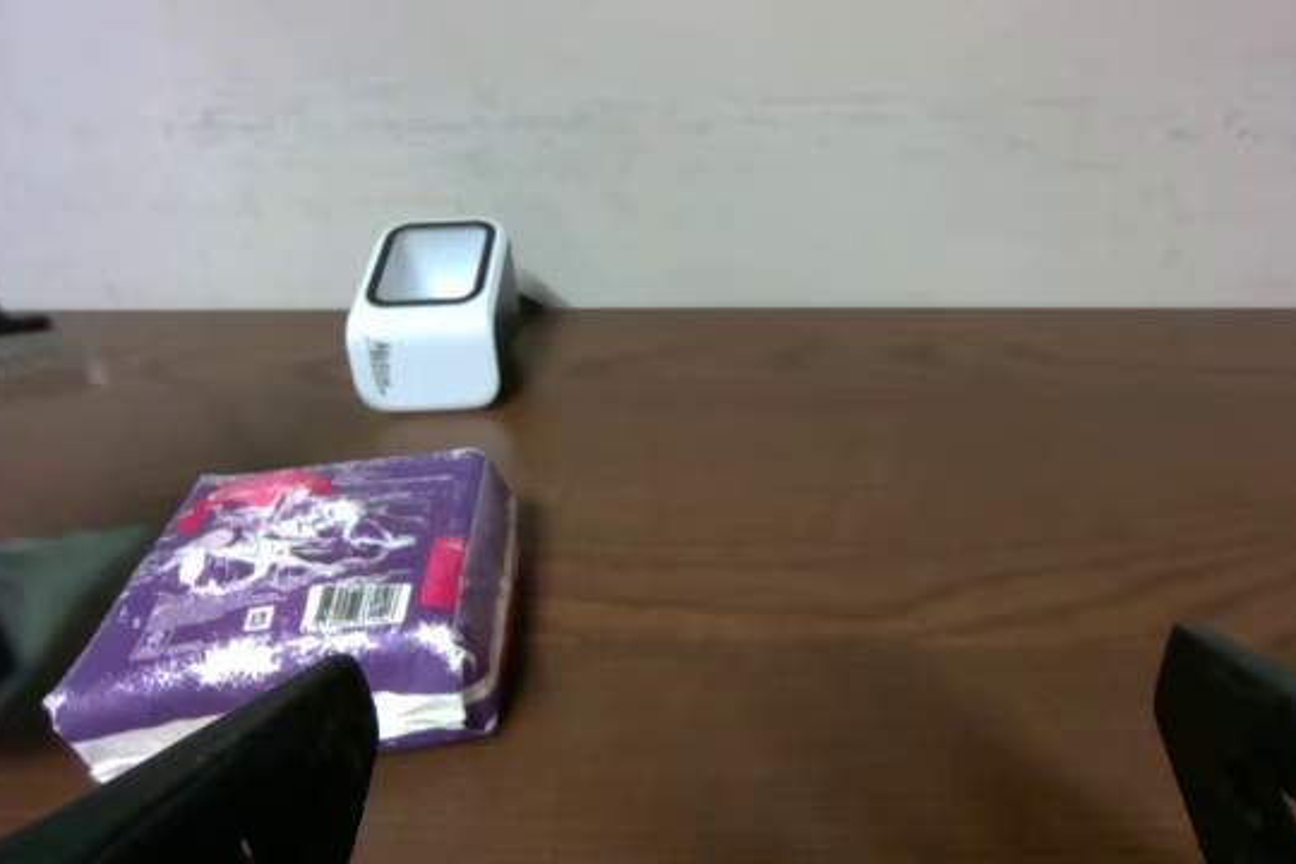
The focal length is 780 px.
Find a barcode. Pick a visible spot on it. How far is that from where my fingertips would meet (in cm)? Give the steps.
Where the fingertips would meet: pixel (745, 714), depth ≈ 9.5 cm
Barcode: pixel (356, 603), depth ≈ 25.7 cm
Forward = object depth - fingertip depth = 25.7 - 9.5 = 16.2 cm
Right of the fingertips ≈ -12.9 cm
Down from the fingertips ≈ 2.3 cm
Total distance = √(forward² + right² + down²) = √(16.2² + (-12.9)² + 2.3²) = 20.8 cm
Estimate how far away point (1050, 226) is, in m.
0.57
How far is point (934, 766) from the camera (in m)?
0.27
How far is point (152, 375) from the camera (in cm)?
53.1
